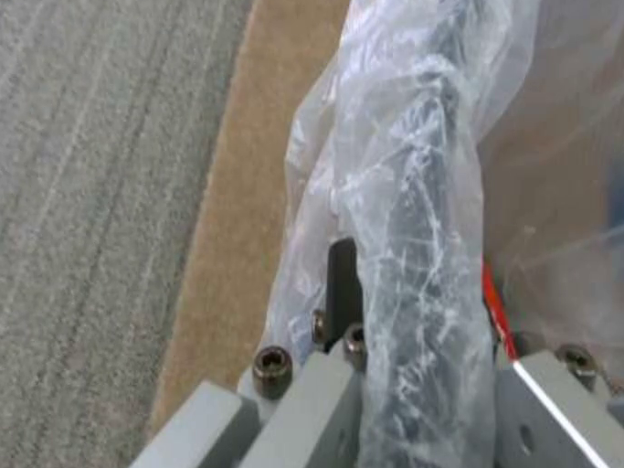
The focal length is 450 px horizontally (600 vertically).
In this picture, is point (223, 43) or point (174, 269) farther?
point (223, 43)

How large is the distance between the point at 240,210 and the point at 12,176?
0.264m

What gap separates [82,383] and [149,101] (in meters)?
0.275

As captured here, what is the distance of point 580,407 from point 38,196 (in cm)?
58.6

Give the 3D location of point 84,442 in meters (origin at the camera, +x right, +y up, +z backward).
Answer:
(-0.213, -0.147, -0.438)

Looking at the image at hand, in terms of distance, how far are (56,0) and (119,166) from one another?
0.249 meters

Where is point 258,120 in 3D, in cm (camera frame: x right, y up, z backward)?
(-6.9, 11.0, -58.9)

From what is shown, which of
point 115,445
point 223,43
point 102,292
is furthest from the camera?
point 223,43

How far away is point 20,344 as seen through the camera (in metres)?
0.472

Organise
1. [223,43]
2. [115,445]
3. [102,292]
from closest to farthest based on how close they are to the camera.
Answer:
[115,445] → [102,292] → [223,43]

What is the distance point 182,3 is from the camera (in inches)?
26.14

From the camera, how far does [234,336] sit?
48.4 centimetres

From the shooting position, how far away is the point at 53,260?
1.664ft

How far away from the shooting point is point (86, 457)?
433mm

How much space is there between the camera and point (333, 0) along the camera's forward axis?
0.677 meters

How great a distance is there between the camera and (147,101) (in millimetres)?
595

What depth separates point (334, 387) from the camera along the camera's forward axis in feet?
0.287

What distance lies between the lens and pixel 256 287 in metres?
0.506

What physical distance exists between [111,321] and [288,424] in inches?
17.92

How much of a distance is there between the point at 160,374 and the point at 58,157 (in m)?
0.247

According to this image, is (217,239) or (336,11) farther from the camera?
(336,11)

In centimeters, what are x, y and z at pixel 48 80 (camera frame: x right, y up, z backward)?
(-33.7, 14.8, -60.2)
